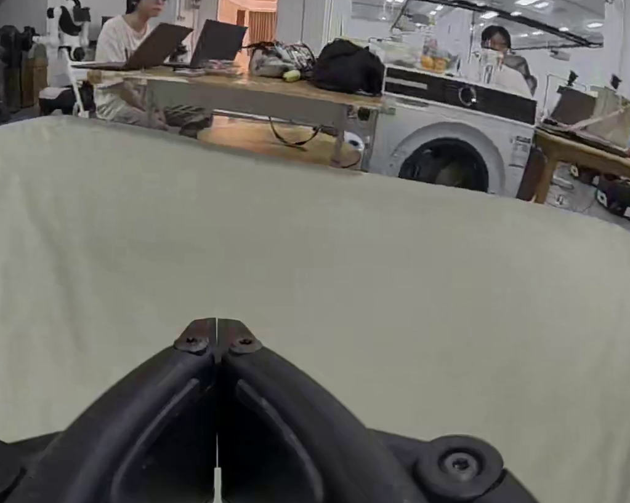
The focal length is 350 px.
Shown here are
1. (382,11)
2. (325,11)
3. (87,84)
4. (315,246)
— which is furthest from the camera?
(382,11)

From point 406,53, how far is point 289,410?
148.0 centimetres

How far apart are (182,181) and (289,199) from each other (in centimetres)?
20.7

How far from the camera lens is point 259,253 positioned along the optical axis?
1.501 feet

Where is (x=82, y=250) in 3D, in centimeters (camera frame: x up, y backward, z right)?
(-1.0, -36.2, -27.7)

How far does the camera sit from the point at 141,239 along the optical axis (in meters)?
0.416

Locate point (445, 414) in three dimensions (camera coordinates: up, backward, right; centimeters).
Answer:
(-14.7, -29.0, 12.2)

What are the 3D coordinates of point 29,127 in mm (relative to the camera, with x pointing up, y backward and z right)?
(323, -708, -796)

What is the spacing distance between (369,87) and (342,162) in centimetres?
30.4

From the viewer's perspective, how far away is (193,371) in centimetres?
8.7

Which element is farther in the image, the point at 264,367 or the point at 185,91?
the point at 185,91

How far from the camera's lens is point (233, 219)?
1.723ft

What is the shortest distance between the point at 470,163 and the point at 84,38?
367.5 cm

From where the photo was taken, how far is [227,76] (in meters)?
1.016

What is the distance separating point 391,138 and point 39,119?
1.187 meters

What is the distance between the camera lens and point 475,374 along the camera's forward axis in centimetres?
33.5

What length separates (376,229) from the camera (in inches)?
23.33

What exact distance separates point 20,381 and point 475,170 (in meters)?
1.339

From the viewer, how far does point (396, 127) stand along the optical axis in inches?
44.49

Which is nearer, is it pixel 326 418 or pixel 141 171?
pixel 326 418

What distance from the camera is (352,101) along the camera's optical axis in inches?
37.09

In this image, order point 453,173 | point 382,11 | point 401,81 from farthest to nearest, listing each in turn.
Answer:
point 382,11
point 453,173
point 401,81

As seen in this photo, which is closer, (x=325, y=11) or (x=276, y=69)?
(x=276, y=69)
